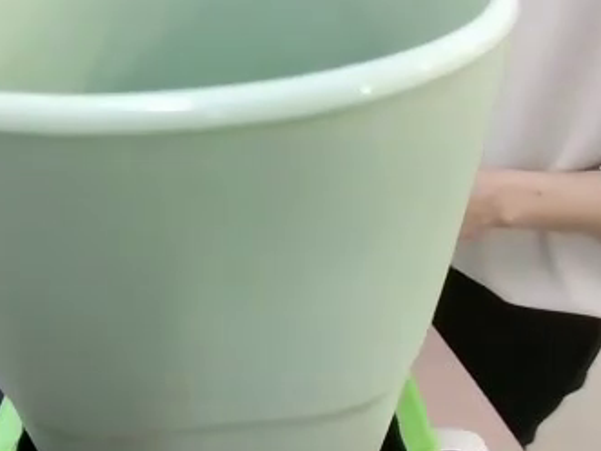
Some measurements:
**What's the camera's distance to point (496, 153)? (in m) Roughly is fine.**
~0.64 m.

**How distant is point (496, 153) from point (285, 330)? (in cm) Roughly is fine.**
~61 cm.

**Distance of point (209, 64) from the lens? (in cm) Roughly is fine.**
~12 cm.

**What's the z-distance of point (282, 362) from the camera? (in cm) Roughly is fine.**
~7 cm.

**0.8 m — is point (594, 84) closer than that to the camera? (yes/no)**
Yes.

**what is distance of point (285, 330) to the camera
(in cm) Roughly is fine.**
~7 cm.

